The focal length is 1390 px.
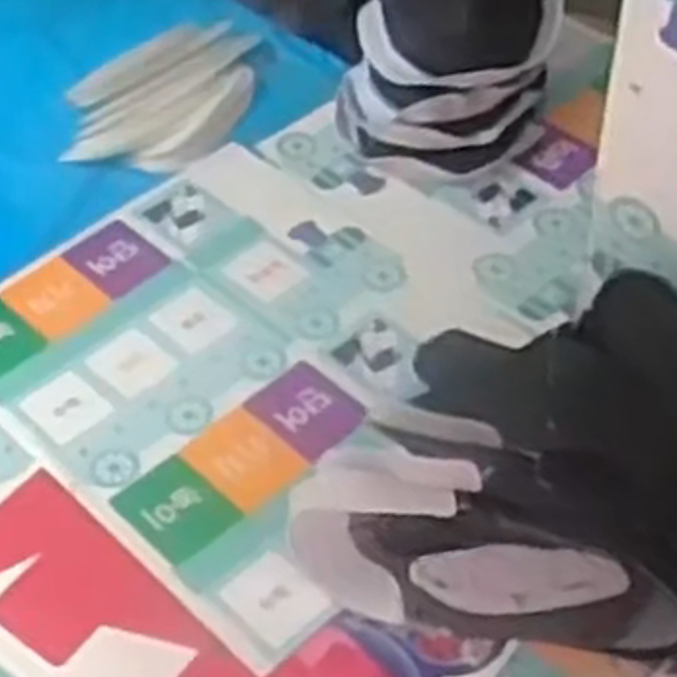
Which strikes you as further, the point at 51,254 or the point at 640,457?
the point at 51,254

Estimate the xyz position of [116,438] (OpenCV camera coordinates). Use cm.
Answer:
(-18.7, 8.4, 116.1)

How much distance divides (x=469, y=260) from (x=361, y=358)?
150mm

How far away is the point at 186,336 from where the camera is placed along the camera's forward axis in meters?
1.231

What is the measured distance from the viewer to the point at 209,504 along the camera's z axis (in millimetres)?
1106

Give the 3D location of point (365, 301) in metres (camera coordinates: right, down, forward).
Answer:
(0.024, -0.034, 1.259)

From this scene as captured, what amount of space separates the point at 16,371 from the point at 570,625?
51.7 centimetres

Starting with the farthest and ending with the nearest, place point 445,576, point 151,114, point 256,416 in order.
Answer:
point 151,114, point 256,416, point 445,576

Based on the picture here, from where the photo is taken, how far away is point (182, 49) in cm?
152.5

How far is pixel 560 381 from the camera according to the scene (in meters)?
0.987

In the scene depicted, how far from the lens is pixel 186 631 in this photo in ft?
3.370

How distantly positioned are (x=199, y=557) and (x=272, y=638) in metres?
0.088

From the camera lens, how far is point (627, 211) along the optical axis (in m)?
1.027

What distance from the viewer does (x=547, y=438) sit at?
3.222ft

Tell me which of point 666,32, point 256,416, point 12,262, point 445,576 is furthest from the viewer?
point 12,262

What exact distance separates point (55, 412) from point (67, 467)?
57 mm

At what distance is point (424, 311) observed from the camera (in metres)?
1.249

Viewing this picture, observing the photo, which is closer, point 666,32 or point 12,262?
point 666,32

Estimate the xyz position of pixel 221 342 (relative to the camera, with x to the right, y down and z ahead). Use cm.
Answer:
(-10.4, 0.3, 122.7)

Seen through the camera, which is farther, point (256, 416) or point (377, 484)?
point (256, 416)

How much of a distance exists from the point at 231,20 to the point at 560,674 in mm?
857

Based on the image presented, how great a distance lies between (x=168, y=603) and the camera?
1.043 meters

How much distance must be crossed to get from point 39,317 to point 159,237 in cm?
14.1
